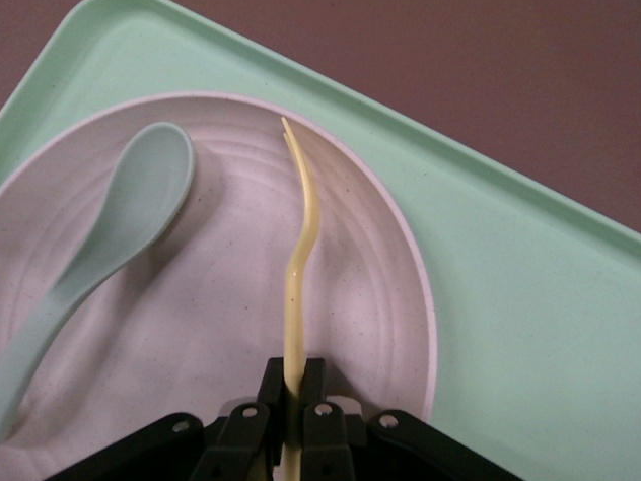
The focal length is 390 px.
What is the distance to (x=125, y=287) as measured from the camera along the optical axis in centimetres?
17.1

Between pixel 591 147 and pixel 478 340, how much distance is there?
0.324ft

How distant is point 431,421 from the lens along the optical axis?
6.14 inches

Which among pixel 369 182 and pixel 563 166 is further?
pixel 563 166

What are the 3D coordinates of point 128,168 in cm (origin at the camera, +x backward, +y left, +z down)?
(-16.1, 7.9, -2.9)

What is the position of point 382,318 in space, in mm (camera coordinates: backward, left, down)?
(-155, -25, 31)

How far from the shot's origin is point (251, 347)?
16.2 cm

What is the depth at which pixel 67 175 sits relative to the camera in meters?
0.170

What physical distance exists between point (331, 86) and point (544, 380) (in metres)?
0.152

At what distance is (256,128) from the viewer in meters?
0.161

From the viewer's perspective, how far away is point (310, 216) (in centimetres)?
15.4

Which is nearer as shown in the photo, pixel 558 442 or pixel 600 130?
pixel 558 442

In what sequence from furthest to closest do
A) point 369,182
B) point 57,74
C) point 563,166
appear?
point 57,74 → point 563,166 → point 369,182

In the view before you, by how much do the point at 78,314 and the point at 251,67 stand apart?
0.453 ft

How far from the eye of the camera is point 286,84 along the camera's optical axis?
18.8cm

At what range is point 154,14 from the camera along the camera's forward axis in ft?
0.666

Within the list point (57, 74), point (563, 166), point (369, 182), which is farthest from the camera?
point (57, 74)

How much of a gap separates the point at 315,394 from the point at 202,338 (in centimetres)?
5.9

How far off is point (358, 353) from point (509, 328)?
6.3cm

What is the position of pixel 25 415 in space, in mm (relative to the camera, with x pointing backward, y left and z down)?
(-158, 119, 71)

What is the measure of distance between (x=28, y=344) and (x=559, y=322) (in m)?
0.210

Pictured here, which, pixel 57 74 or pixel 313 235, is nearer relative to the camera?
pixel 313 235

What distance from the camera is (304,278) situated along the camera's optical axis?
161 millimetres
